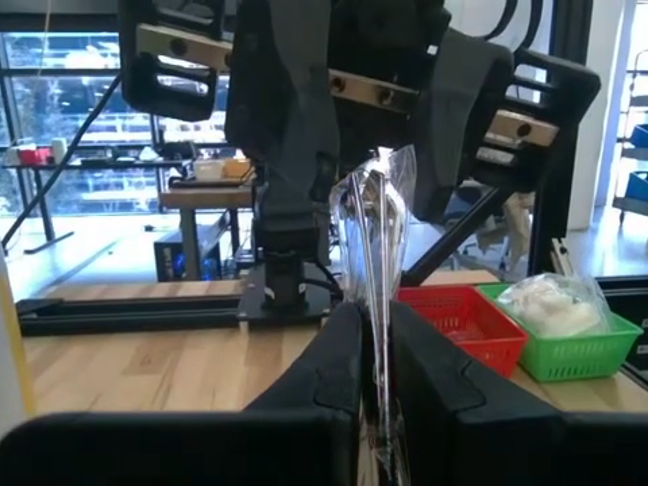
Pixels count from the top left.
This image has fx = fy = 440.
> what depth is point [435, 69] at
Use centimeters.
The camera is 15.1 cm from point [435, 69].
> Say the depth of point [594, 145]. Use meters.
Somewhere near 3.820 m.
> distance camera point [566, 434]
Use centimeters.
It's about 3.4 cm away.
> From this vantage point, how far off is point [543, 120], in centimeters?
I'd estimate 18.6 cm.
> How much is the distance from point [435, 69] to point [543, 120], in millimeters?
Roughly 66 mm.
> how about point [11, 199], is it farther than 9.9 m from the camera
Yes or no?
No
